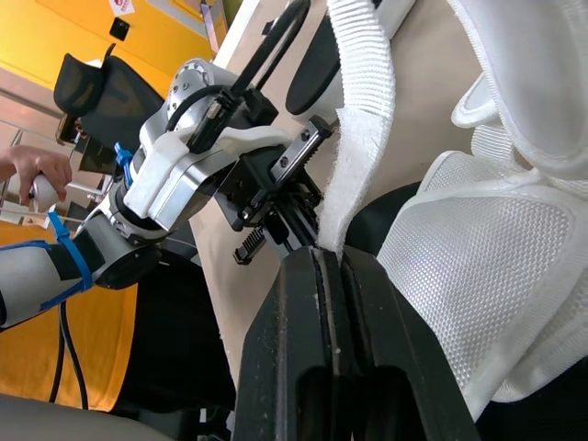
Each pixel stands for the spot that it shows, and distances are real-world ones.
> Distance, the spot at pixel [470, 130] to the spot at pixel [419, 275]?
Approximately 10.3 centimetres
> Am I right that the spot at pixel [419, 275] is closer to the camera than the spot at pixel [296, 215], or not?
Yes
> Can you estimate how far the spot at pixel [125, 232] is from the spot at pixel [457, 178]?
Approximately 27.5 centimetres
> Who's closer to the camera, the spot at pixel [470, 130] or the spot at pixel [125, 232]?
The spot at pixel [470, 130]
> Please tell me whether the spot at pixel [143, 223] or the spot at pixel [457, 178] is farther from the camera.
The spot at pixel [143, 223]
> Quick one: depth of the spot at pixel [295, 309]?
Approximately 6.3 centimetres
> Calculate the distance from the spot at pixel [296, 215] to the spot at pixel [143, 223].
Approximately 17.2 centimetres
